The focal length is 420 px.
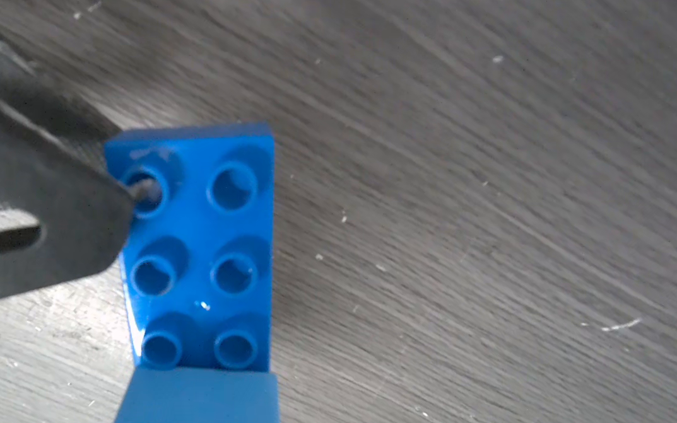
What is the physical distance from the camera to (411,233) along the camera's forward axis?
0.497 ft

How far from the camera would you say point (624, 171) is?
16.0 centimetres

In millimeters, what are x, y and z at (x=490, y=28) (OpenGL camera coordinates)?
(38, 45, -140)

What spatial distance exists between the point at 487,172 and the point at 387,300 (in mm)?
48

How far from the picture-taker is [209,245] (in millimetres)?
77

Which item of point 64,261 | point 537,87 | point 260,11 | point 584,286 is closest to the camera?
point 64,261

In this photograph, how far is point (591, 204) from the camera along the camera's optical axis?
0.161 m

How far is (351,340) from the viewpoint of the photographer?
158 millimetres

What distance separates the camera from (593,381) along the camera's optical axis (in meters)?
0.181

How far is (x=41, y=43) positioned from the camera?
0.113m

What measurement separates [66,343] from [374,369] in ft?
0.386

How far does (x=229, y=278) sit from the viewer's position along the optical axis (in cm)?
7.9

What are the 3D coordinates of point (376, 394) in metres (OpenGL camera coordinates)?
(0.014, -0.066, -0.167)

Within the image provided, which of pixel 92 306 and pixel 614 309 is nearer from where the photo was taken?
pixel 92 306

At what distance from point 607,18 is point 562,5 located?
1.3 centimetres

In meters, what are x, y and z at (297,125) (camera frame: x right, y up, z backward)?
(-0.014, 0.024, -0.135)

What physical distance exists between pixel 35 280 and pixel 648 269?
185mm

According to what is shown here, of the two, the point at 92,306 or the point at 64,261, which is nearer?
the point at 64,261

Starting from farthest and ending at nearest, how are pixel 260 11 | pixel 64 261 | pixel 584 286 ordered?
pixel 584 286
pixel 260 11
pixel 64 261

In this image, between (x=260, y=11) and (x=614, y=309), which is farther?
(x=614, y=309)

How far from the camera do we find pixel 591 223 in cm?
16.3

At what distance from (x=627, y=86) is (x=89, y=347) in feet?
0.614

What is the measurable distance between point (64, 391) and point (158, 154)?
126 millimetres
